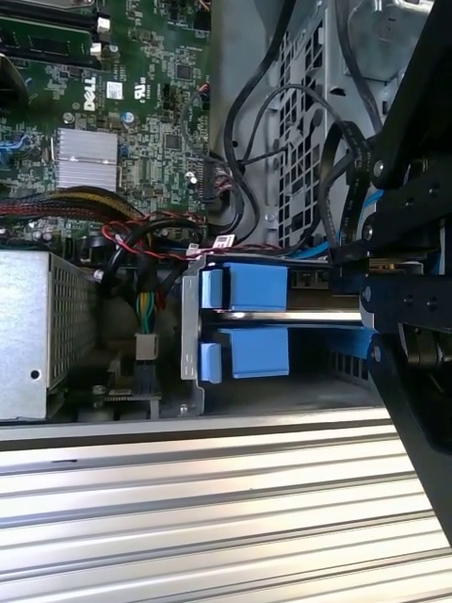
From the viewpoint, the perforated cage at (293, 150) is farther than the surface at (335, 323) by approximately 10 cm.
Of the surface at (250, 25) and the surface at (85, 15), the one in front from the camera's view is the surface at (85, 15).
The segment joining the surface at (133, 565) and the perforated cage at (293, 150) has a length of 35 cm.
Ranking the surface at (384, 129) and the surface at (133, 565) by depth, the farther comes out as the surface at (133, 565).
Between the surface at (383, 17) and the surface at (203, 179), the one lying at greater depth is the surface at (203, 179).
